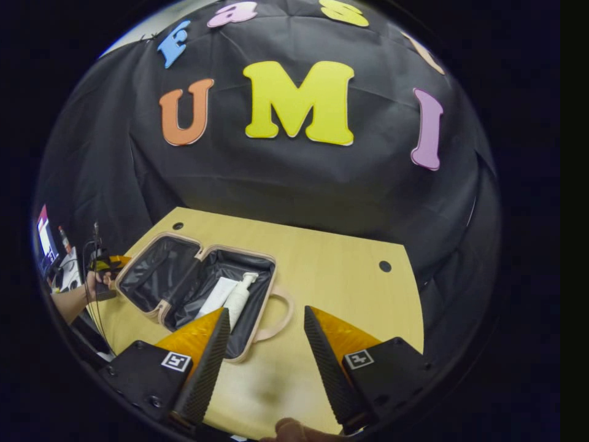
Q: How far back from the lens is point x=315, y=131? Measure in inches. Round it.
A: Roughly 24 inches.
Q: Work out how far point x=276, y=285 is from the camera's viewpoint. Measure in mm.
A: Roughly 521 millimeters.
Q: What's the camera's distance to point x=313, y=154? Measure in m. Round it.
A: Roughly 0.67 meters.
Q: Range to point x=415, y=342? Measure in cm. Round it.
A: Roughly 38 centimeters.
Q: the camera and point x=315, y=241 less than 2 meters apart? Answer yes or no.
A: Yes.
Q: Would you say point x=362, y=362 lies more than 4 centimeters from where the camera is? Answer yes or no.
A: Yes.
